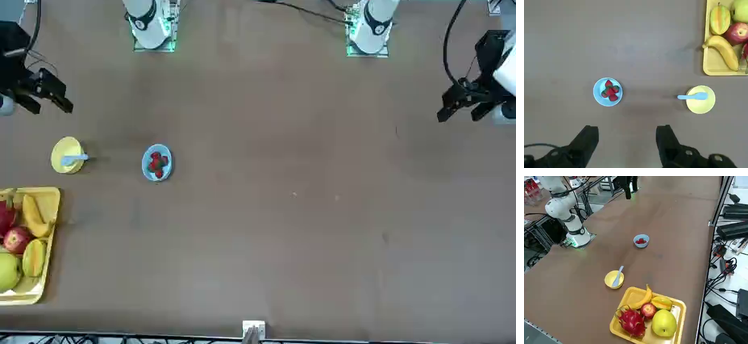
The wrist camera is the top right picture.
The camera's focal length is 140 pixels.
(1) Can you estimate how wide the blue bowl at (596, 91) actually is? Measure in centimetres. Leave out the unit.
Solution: 12.1
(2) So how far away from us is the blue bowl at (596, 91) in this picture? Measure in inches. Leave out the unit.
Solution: 22.3
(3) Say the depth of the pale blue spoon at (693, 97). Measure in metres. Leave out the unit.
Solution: 0.550
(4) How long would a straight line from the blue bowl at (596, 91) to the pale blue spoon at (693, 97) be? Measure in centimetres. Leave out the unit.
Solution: 39.8
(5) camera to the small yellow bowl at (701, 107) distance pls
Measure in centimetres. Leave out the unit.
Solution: 57.6
